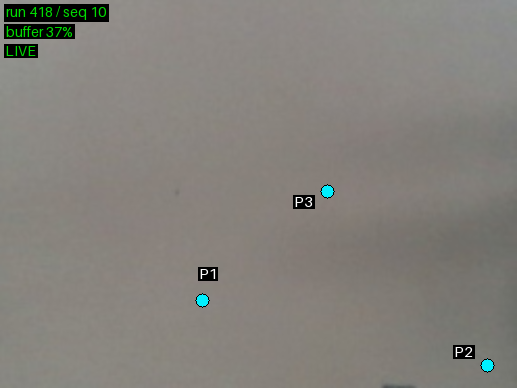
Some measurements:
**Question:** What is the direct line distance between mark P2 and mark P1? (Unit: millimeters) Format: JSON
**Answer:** {"estimate_mm": 231}

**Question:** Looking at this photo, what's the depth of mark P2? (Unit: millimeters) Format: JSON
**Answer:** {"estimate_mm": 606}

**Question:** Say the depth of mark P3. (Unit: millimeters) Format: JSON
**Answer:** {"estimate_mm": 559}

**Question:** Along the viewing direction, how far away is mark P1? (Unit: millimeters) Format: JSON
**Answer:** {"estimate_mm": 571}

